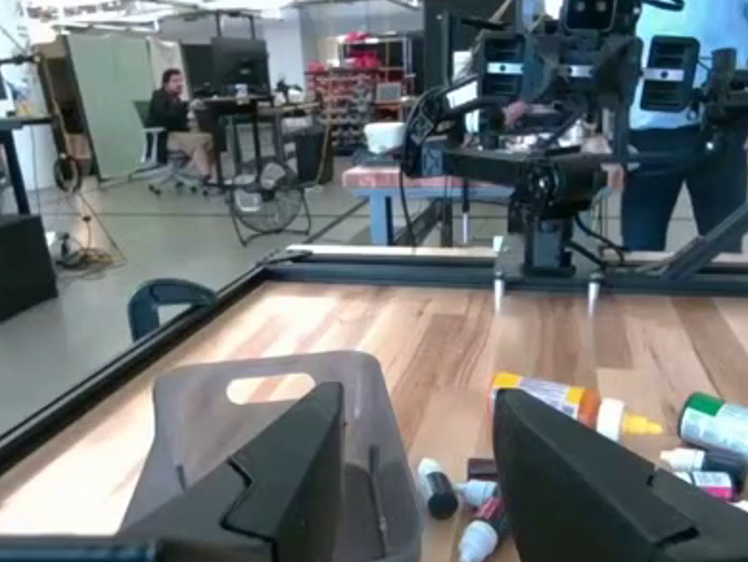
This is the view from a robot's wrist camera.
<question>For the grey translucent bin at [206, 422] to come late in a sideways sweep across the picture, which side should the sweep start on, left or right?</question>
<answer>right</answer>
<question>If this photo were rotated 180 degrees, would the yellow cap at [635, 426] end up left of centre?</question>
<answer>yes</answer>
